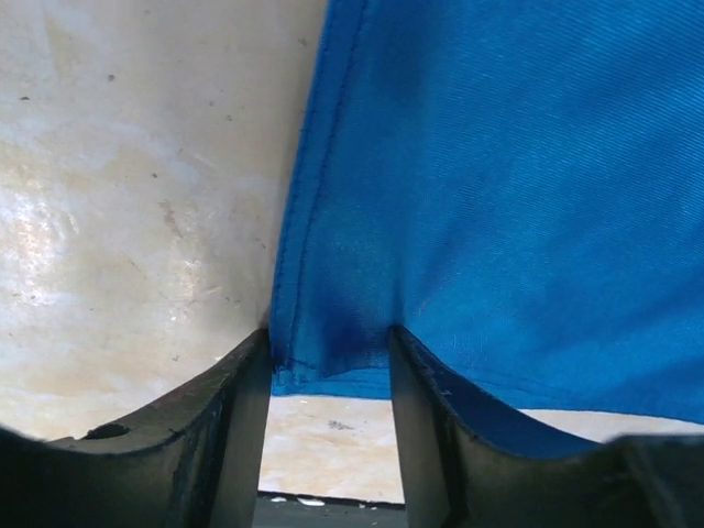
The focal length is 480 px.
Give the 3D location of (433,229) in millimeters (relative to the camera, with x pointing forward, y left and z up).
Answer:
(118, -20, 8)

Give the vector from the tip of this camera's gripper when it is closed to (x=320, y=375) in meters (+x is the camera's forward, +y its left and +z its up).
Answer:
(0.008, 0.003, -0.015)

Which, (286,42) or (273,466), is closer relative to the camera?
(286,42)

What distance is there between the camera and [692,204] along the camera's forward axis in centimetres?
11.5

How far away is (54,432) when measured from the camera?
0.187 m

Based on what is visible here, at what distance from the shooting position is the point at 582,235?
121mm

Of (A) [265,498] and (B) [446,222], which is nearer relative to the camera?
(B) [446,222]

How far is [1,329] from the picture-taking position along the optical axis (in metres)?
0.139

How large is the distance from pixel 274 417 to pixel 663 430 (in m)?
0.164

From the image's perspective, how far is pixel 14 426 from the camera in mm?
181

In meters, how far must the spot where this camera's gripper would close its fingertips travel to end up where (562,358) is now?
0.079

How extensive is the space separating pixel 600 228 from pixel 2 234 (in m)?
0.147

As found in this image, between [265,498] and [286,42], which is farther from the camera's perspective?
[265,498]

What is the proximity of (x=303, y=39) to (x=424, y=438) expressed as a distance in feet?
0.242

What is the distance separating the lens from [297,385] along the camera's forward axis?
0.161m

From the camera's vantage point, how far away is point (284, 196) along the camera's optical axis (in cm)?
11.0

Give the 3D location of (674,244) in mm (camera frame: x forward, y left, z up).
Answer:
(124, -84, 5)

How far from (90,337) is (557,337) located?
14.5cm

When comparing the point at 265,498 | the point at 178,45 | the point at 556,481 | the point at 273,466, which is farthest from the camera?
the point at 265,498

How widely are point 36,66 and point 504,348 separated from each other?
0.142 metres

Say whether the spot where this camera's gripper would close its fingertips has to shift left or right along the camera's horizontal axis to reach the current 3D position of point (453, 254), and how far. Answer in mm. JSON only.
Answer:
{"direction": "right", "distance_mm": 33}

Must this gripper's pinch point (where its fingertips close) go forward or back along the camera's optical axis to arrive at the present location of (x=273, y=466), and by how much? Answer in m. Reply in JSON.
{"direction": "forward", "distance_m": 0.070}

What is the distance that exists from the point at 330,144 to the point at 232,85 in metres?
0.022

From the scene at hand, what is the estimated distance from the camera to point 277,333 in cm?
14.0

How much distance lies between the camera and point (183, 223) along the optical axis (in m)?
0.114

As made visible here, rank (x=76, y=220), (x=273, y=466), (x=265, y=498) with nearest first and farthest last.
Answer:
(x=76, y=220), (x=273, y=466), (x=265, y=498)

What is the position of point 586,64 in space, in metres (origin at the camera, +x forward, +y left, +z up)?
(0.089, -0.044, 0.037)
